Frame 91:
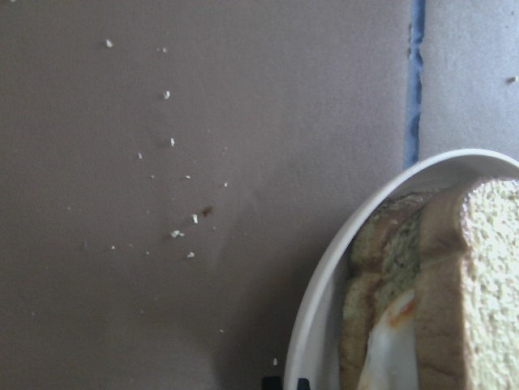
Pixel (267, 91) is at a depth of 17.7 cm.
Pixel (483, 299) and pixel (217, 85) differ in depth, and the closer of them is pixel (483, 299).
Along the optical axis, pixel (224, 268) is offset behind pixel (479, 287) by 4.5 cm.
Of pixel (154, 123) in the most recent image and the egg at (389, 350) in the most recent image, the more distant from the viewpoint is pixel (154, 123) in the most recent image.
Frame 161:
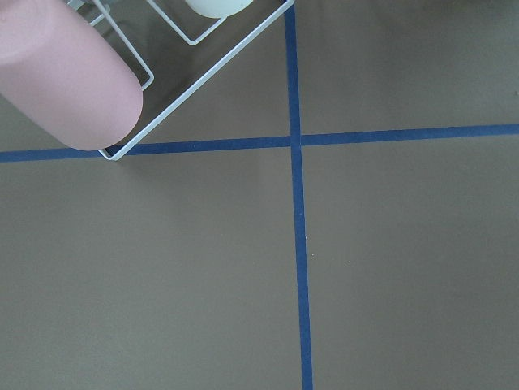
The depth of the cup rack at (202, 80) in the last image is 34.9 cm.
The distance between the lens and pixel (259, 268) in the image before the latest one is 17.7 cm.
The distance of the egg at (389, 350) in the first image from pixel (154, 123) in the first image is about 12.7 cm.
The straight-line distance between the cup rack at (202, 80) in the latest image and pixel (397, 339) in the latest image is 30.3 cm.
